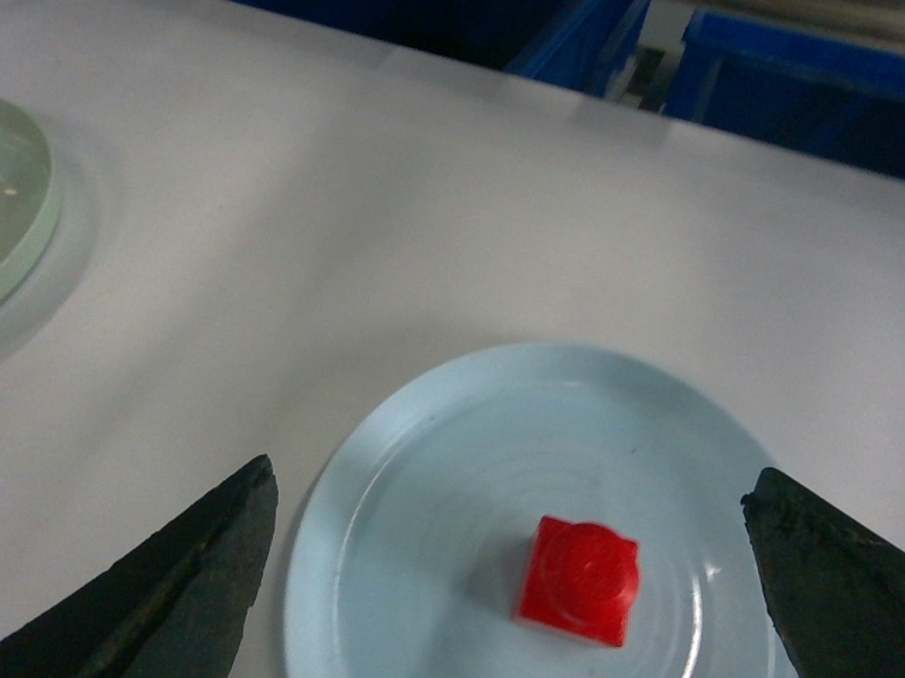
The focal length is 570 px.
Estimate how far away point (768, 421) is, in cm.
23.4
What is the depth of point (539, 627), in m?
0.193
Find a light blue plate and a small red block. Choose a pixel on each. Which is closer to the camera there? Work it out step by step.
Light blue plate: pixel (467, 482), depth ≈ 21.7 cm
Small red block: pixel (579, 579), depth ≈ 15.3 cm
Comparison: 15.3 < 21.7
Closer to the camera: small red block
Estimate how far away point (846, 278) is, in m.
0.274
